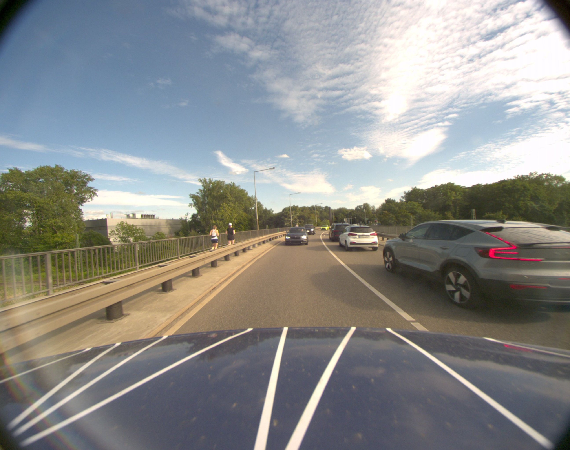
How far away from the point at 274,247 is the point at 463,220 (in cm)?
8564

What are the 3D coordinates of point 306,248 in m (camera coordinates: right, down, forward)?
(1.38, 1.50, 13.91)

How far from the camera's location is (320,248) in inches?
543

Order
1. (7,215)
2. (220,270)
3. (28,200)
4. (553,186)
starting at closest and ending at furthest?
(220,270), (7,215), (28,200), (553,186)

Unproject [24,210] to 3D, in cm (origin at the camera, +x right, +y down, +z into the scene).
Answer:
(-7518, -480, 5757)

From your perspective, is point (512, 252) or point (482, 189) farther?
point (482, 189)

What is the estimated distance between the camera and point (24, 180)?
64435 millimetres

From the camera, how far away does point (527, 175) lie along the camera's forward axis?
7307 centimetres

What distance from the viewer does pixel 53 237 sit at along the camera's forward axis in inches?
2357

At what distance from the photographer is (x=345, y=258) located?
32.5 feet

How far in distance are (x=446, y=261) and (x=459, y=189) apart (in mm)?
97206

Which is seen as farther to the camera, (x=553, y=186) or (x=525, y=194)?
(x=553, y=186)

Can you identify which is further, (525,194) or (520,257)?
(525,194)

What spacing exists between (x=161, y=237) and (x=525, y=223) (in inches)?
3981

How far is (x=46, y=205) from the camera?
5921 cm

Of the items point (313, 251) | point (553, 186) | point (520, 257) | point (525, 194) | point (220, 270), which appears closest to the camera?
point (520, 257)

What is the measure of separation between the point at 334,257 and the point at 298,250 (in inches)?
122

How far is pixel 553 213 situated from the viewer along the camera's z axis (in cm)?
7098

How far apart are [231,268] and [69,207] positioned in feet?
311

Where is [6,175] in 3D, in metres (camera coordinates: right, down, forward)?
(-85.25, -15.74, 60.97)

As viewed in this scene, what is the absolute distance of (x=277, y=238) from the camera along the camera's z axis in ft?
73.9

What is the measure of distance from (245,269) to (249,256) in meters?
2.61

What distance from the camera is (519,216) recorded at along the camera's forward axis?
181 ft
